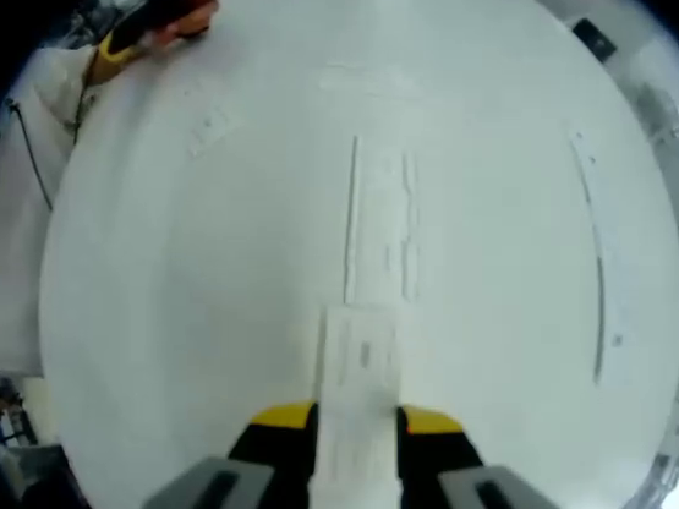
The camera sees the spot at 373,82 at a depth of 17.2 cm.
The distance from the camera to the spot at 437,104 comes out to 17.1 cm.
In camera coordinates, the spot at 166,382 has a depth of 12.1 cm.
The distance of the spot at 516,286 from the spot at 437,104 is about 15.1 cm.
